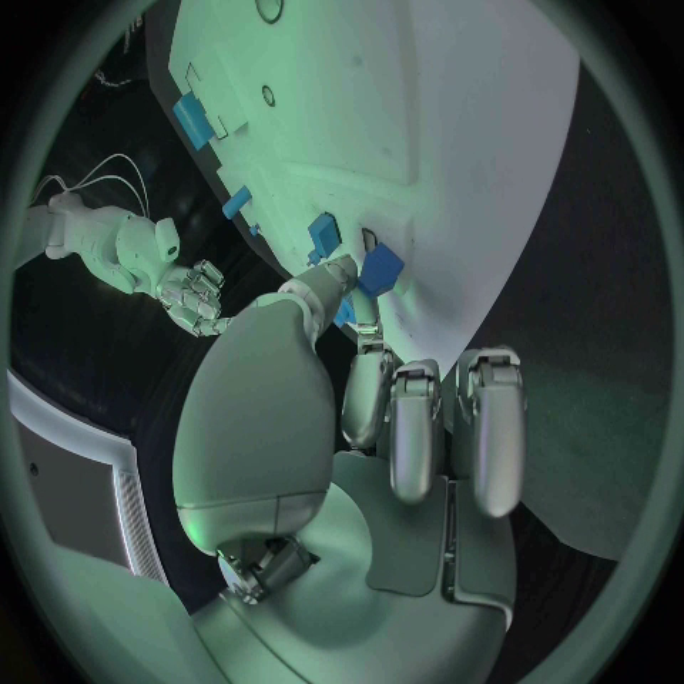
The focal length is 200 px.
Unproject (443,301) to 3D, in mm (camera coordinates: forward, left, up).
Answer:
(113, -63, 21)

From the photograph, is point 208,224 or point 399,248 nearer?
point 399,248

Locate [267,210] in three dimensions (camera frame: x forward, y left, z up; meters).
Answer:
(0.202, 0.091, 0.127)

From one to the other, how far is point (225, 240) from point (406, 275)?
36.94 inches

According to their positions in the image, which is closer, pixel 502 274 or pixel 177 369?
pixel 502 274

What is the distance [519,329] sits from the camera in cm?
8.1

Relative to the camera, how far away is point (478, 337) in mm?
110

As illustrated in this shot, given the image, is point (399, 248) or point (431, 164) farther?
point (399, 248)

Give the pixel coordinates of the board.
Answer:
(470,130)

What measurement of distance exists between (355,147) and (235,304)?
945mm

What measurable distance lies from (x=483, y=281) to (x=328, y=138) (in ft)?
0.317

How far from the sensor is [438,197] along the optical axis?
0.230 feet

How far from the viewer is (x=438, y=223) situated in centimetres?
7.9

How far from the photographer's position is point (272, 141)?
0.115 meters

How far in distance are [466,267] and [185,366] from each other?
1.150 m

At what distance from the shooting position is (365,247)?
0.120 meters

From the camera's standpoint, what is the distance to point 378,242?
110mm

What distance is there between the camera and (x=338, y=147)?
0.078 meters
